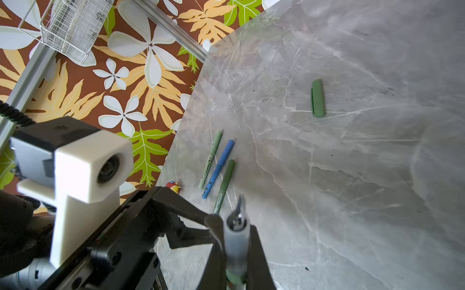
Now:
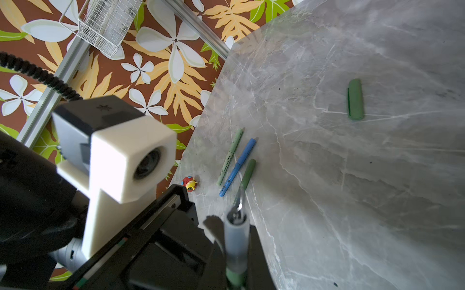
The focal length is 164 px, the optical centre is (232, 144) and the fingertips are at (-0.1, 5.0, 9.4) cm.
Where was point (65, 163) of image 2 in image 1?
[27, 181]
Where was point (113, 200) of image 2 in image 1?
[81, 202]
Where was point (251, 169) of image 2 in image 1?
[231, 169]
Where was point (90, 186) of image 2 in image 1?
[57, 195]
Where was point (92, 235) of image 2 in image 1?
[62, 241]
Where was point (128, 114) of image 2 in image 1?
[85, 131]
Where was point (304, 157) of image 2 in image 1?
[277, 154]
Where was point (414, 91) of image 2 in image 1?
[364, 90]
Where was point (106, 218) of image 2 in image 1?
[76, 221]
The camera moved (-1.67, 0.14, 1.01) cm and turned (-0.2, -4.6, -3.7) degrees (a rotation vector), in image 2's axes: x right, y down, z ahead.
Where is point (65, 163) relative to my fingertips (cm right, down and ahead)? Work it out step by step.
Same point in image 1: (27, 181)
Lens distortion: small, but non-square pixels can throw off triangulation
Estimated depth ≈ 8.3 cm
Right of the camera = (x − centre x) × depth / focal length = (65 − 232) × 8.3 / 164 = -8.5 cm
Down from the camera = (y − centre y) × depth / focal length = (163 − 144) × 8.3 / 164 = 1.0 cm
Offset = (right, down, depth) − fingertips = (-8.5, 1.0, 8.3) − (-0.1, 5.0, 9.4) = (-8.4, -4.0, -1.1) cm
Is that point where the fingertips would close? no
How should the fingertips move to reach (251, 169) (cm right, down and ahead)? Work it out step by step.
Same point in image 1: (231, 169)
Lens distortion: small
Corrected for the turn = (231, 169) rotated by (0.2, 4.6, 3.7) degrees = (243, 169)
Shift in x = 243 − 251 = -8 px, too small to triangulate
Estimated depth ≈ 31.9 cm
Right of the camera ≈ 3.8 cm
Down from the camera ≈ 4.5 cm
Offset = (right, down, depth) − fingertips = (3.8, 4.5, 31.9) − (-0.1, 5.0, 9.4) = (3.9, -0.5, 22.5) cm
Is that point where the fingertips would close? no
